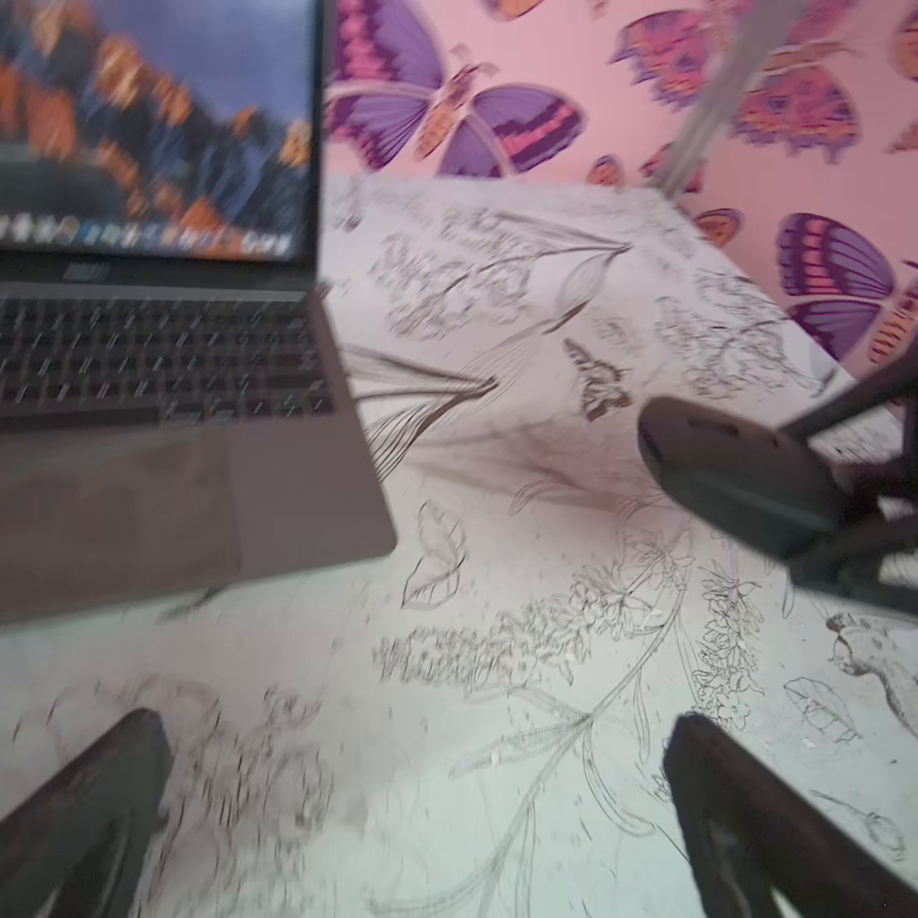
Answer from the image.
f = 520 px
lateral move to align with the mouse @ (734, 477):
10.7 cm to the right
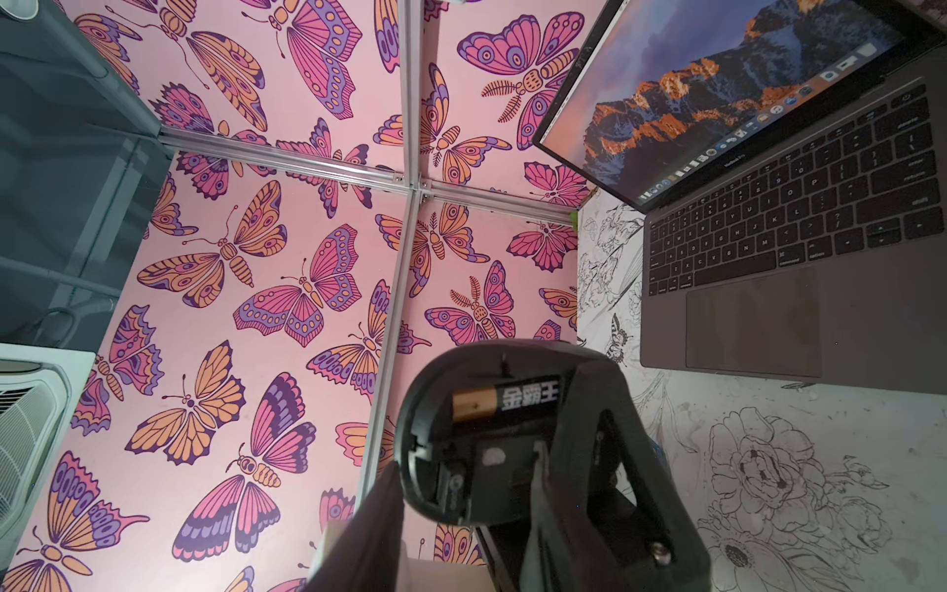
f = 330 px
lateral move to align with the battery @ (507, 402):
1.4 cm to the right
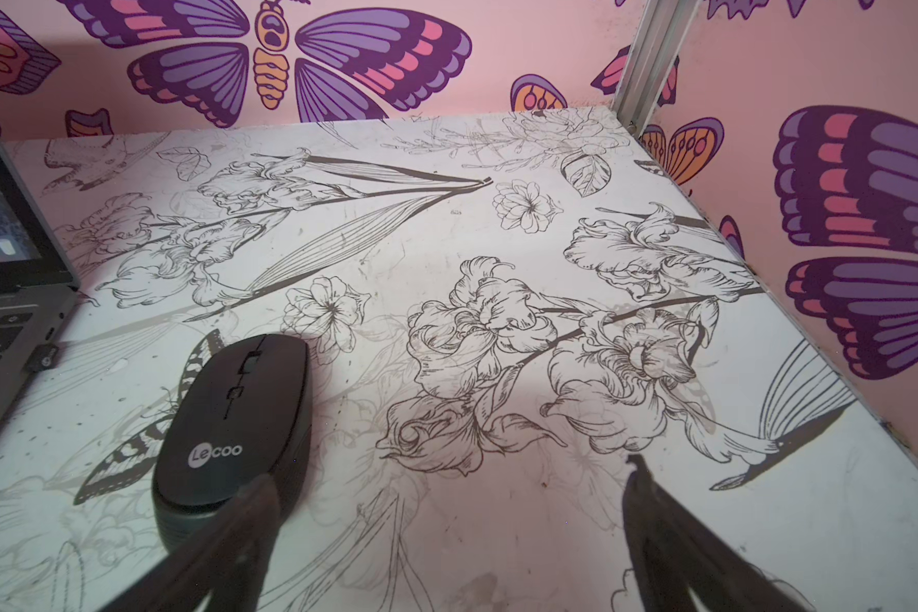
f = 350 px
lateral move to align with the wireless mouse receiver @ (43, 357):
22.7 cm to the left
